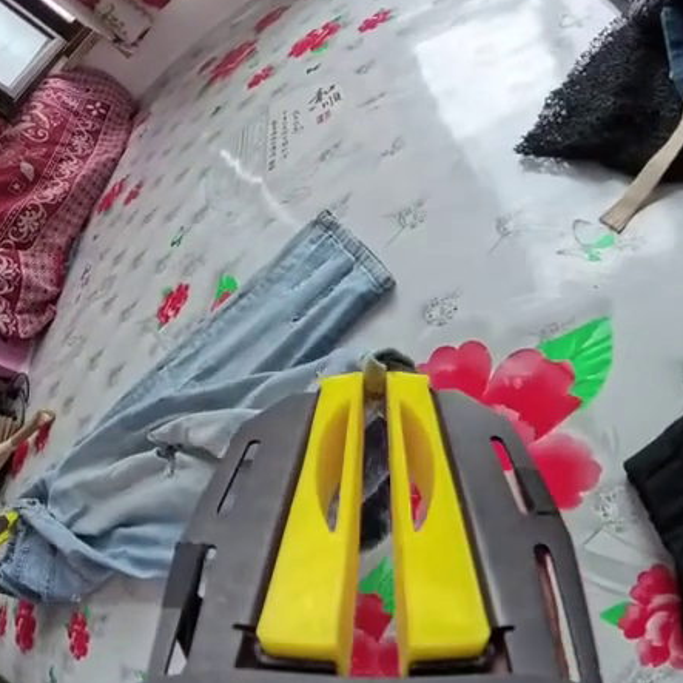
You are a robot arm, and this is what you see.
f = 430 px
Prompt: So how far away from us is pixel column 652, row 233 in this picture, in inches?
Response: 11.8 in.

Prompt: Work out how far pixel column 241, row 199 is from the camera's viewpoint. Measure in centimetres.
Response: 68.0 cm.

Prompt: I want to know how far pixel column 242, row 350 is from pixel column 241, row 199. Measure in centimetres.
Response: 31.4 cm.

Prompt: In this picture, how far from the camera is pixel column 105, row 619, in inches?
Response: 18.5 in.

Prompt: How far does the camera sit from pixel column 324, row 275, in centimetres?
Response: 47.4 cm.

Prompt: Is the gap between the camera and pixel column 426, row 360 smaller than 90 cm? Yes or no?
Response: Yes.

